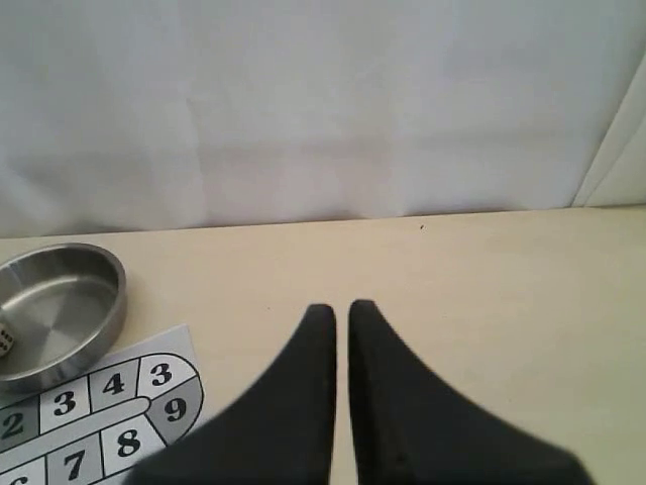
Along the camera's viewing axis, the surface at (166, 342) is 20.5 in out.
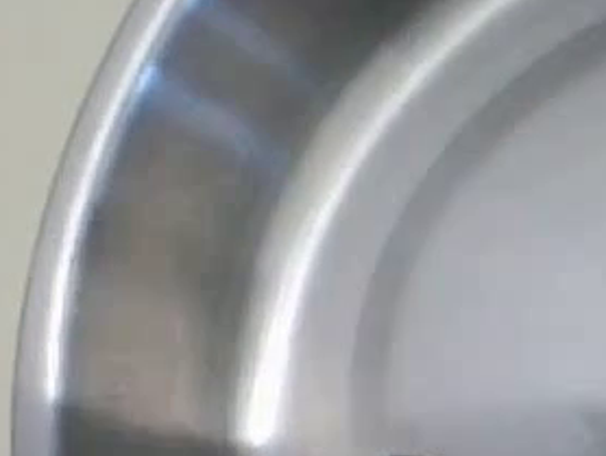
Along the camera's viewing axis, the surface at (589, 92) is 6.8 in out.
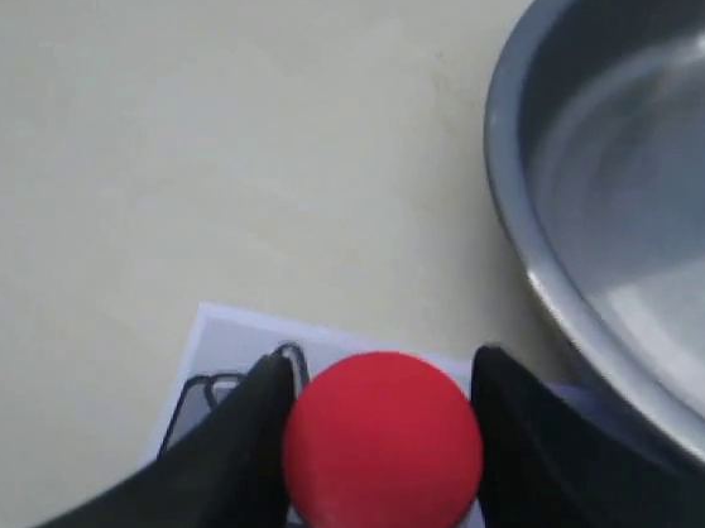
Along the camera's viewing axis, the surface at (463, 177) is 7.8 in out.
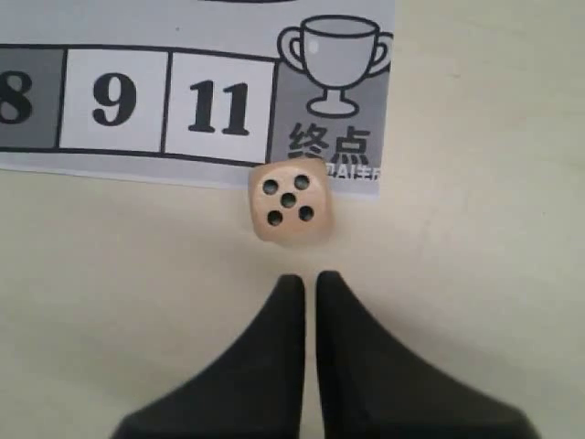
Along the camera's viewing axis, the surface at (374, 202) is 7.5 in out.
